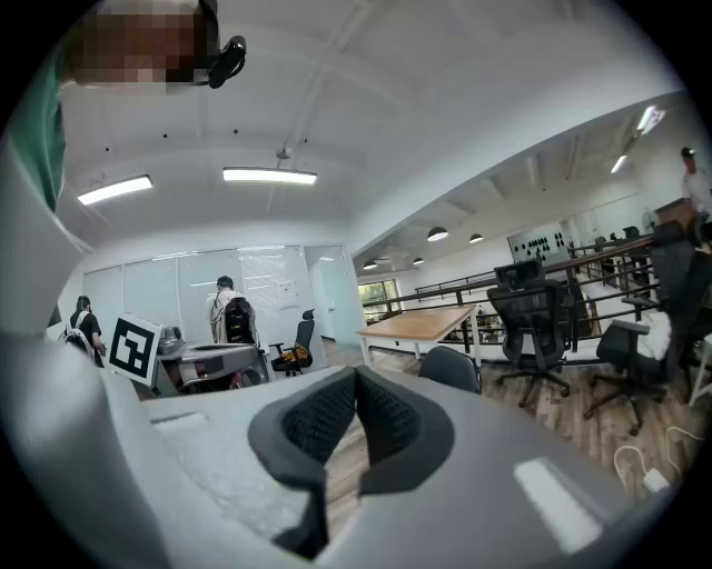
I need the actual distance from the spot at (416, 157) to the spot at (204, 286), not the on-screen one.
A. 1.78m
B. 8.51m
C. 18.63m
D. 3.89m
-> D.
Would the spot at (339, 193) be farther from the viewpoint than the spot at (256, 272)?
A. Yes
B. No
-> A.
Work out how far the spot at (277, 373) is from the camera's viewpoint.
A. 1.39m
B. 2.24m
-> B.
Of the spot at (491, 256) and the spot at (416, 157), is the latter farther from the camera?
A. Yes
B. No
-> B.
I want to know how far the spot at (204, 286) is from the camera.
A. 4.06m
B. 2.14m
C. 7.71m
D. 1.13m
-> B.
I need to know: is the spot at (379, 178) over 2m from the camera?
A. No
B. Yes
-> B.
